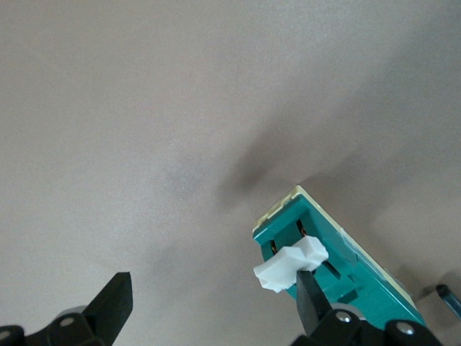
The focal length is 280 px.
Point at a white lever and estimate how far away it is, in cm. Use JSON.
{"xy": [287, 266], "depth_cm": 14.4}
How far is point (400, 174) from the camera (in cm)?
17.9
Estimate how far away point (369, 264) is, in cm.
17.7
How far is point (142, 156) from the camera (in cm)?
20.9
